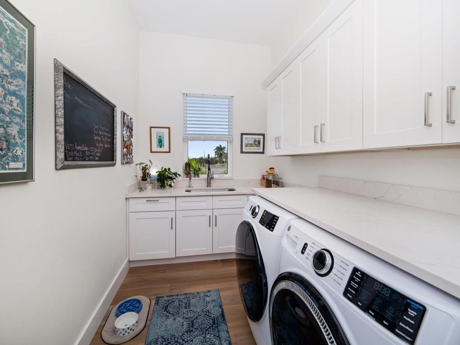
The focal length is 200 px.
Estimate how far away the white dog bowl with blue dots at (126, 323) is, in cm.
151.1
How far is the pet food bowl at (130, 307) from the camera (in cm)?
170.5
